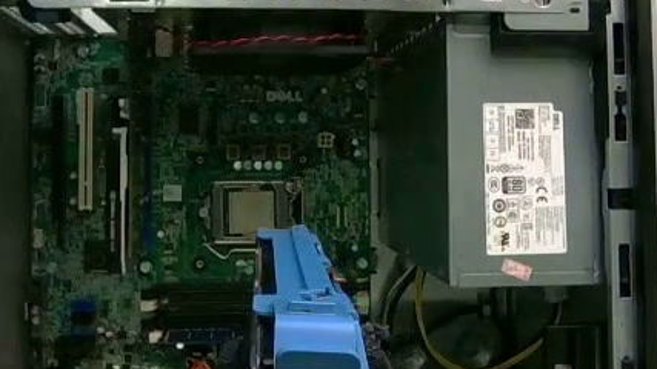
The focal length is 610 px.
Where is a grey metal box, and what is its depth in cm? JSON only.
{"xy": [437, 176], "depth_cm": 32.6}
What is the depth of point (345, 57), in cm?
35.0
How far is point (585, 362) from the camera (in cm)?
31.0
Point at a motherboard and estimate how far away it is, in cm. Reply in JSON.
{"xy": [166, 157], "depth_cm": 44.1}
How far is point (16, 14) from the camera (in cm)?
35.6
